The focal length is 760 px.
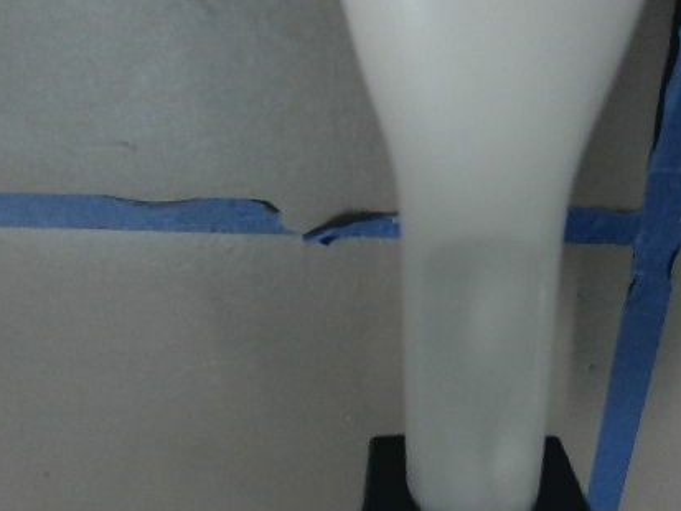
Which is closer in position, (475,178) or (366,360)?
(475,178)

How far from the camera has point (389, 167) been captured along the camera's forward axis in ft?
0.525

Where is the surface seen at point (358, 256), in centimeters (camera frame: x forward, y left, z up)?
(17.8, -0.4, 0.0)

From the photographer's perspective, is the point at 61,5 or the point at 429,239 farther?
the point at 61,5

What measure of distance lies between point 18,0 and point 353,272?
9.0cm

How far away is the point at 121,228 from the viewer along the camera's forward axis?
0.605ft

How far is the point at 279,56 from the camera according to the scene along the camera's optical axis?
0.147 meters

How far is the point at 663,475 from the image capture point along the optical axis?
21.5 centimetres

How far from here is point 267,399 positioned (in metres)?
0.219

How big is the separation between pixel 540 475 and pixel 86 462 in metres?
0.167

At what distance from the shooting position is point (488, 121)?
0.099 meters

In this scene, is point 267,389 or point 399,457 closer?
point 399,457

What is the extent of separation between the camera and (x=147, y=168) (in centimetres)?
17.1

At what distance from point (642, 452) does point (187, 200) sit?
0.141m

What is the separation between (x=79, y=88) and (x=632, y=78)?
11.0cm

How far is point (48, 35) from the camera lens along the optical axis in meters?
0.153

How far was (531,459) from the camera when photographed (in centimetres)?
13.1

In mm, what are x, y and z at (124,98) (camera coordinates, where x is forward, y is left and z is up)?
(159, 44, 32)

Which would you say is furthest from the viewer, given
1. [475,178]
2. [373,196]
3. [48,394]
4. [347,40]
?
[48,394]

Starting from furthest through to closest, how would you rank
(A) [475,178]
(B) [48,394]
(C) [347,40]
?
(B) [48,394]
(C) [347,40]
(A) [475,178]

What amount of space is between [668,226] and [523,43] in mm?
83

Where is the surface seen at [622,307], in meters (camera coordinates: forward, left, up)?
(0.175, -0.066, -0.012)

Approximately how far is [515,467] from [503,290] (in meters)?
0.035
